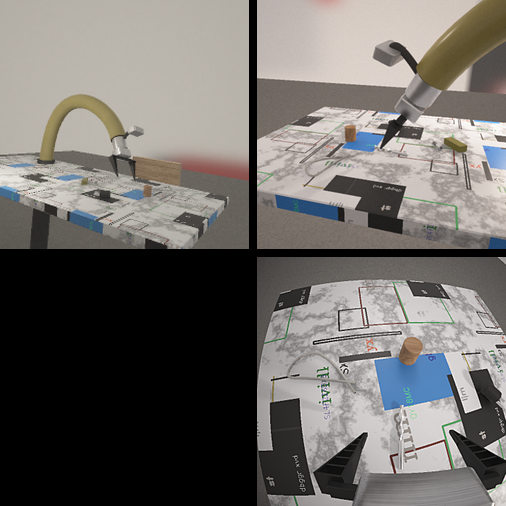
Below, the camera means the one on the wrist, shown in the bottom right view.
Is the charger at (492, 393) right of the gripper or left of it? Right.
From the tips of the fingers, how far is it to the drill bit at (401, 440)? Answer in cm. 3.1cm.
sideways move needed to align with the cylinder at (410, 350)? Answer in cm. Right by 0.5cm.
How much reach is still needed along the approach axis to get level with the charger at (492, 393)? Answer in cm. 6.7cm.
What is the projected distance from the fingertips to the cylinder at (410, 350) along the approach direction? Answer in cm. 5.7cm.
